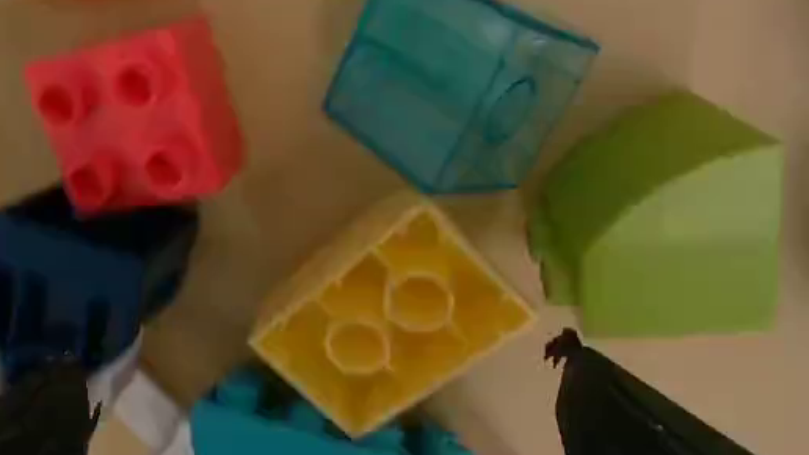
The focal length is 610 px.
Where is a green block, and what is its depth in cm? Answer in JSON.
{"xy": [668, 220], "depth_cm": 10.0}
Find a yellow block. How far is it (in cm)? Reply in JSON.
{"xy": [394, 313], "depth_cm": 11.8}
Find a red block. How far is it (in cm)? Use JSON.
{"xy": [138, 113], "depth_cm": 11.9}
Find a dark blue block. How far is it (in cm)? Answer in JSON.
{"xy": [65, 281], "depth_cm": 12.0}
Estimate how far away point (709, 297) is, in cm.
10.3
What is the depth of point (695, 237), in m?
0.10
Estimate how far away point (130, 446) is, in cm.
17.8
